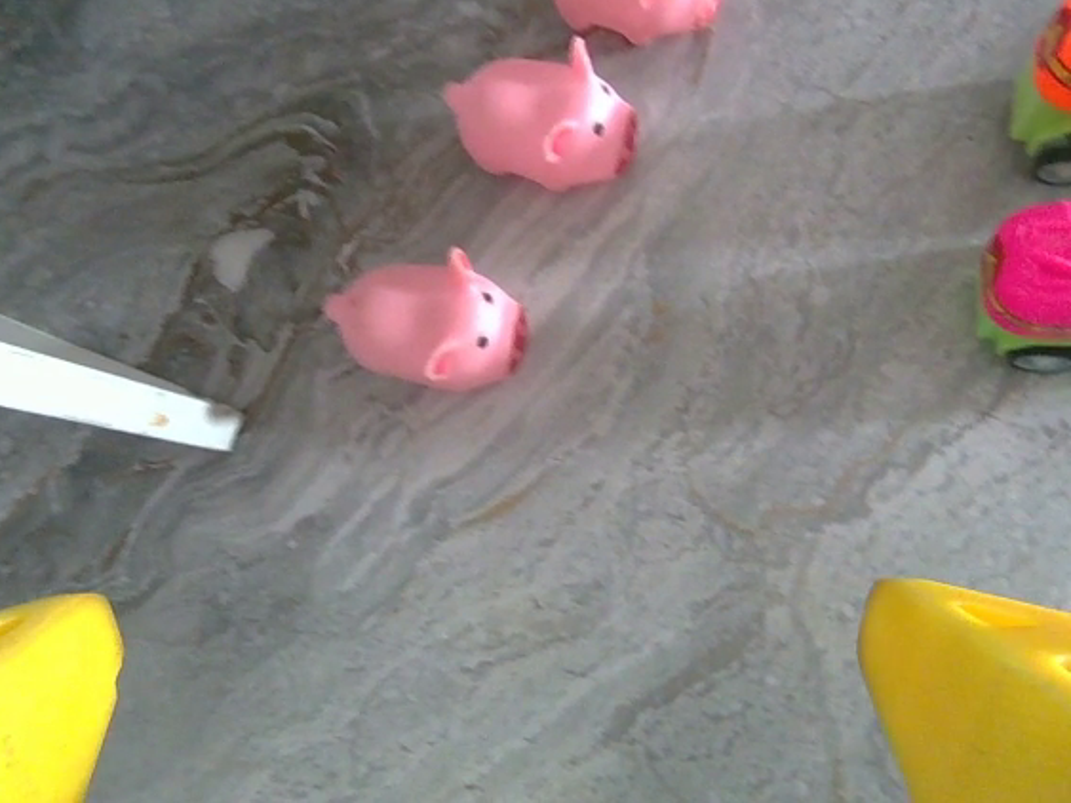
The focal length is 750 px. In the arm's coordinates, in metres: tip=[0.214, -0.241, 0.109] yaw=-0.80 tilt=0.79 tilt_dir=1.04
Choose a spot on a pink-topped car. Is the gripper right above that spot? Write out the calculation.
Pink-topped car: at (1032, 271)
Where the gripper would land: (587, 608)
Offset right in the image: about 0.094 m
Offset up in the image: about 0.062 m
Image right, in the arm's axes = (cos(yaw), sin(yaw)) = (cos(-0.80), sin(-0.80)) = (0.697, -0.717)
Image up, in the arm's axes = (-sin(yaw), cos(yaw)) = (0.717, 0.697)
Move = offset right * image right + offset up * image up = 0.094 * (0.697, -0.717) + 0.062 * (0.717, 0.697) = (0.110, -0.024) m
Goal = tip + move = (0.214, -0.241) + (0.110, -0.024) = (0.324, -0.265) m
Length of the move = sqrt(0.110^2 + (-0.024)^2) = 0.113 m
Lined up (within 0.02 m)? 0.113 >= 0.02, so no
